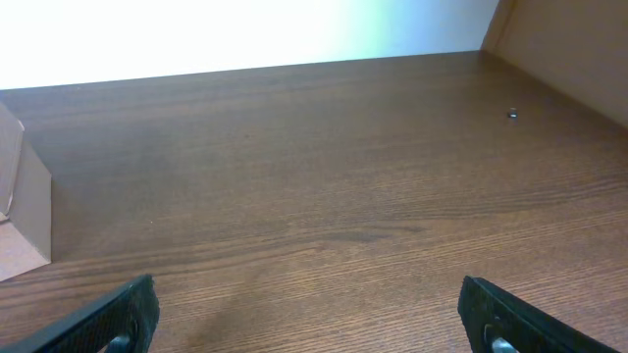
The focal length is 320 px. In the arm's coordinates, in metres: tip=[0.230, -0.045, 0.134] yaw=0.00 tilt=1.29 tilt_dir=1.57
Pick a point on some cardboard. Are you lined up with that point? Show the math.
Cardboard: pixel (25, 175)
Spot straight below the gripper: below the image
Offset right in the image ~ -0.256 m
Offset up in the image ~ 0.161 m
Image right, in the arm's axes = (cos(yaw), sin(yaw)) = (cos(0.00), sin(0.00)) = (1.000, 0.000)
Image up, in the arm's axes = (-sin(yaw), cos(yaw)) = (0.000, 1.000)
Move = offset right * image right + offset up * image up = -0.256 * (1.000, 0.000) + 0.161 * (0.000, 1.000) = (-0.256, 0.161) m
Target = tip + move = (0.230, -0.045) + (-0.256, 0.161) = (-0.026, 0.116) m
Length of the move = sqrt((-0.256)**2 + 0.161**2) = 0.302 m
Lined up (within 0.02 m)? 0.302 >= 0.02, so no
